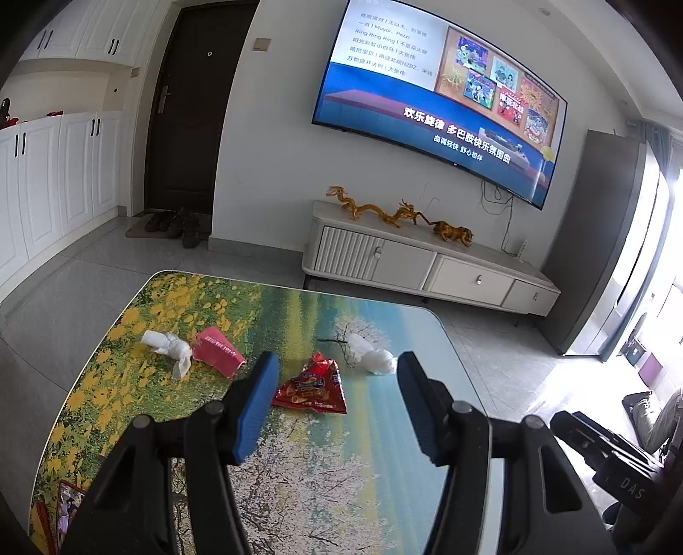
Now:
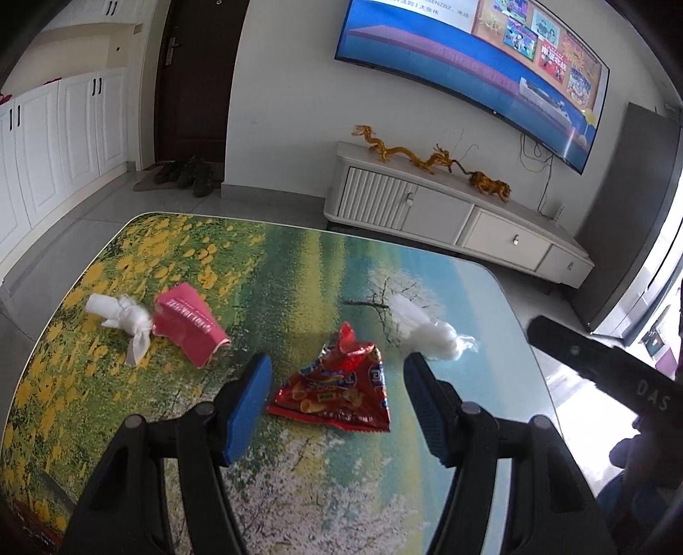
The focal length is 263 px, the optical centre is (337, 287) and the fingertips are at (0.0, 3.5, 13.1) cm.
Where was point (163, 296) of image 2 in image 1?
[201, 334]
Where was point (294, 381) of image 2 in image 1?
[287, 383]
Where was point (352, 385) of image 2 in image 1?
[322, 386]
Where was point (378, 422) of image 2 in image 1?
[339, 408]
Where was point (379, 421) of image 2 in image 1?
[340, 407]
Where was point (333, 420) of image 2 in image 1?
[311, 406]
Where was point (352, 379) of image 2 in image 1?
[322, 382]
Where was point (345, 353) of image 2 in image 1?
[315, 361]
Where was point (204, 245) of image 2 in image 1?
[217, 300]
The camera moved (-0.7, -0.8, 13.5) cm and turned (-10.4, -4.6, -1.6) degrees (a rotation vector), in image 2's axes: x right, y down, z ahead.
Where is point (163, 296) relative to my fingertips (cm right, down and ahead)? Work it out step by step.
Match in image 1: (201, 334)
Lens distortion: too large to triangulate
Depth by eye ≈ 17.7 cm
Right of the camera ≈ -14.0 cm
Down from the camera ≈ 0.7 cm
From the fingertips = (right, down, depth) − fingertips = (-14.0, 0.7, 17.7) − (0.0, 3.5, 13.1) = (-14.0, -2.8, 4.6) cm
If I closed now, would that point be between the fingertips? no
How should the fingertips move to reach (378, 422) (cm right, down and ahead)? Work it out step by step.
Match in image 1: (339, 408)
Lens distortion: large, but it has little effect on this depth
With the camera's turn undone = (339, 408) rotated by (10.4, 4.6, 1.6) degrees = (357, 355)
Parallax in y = 355 − 422 = -67 px
Pixels from centre = 355 − 287 = 68 px
Depth = (focal length × move down − pixels from centre × move ahead) / parallax = (263 × (-0.8) − 68 × 13.5) / (-67) = (-210.4 − 918) / (-67) = -1128.4 / (-67) = 16.8 cm
Right of the camera ≈ 2.9 cm
Down from the camera ≈ 9.6 cm
From the fingertips = (right, down, depth) − fingertips = (2.9, 9.6, 16.8) − (0.0, 3.5, 13.1) = (2.9, 6.1, 3.7) cm
If I closed now, would that point be between the fingertips? no
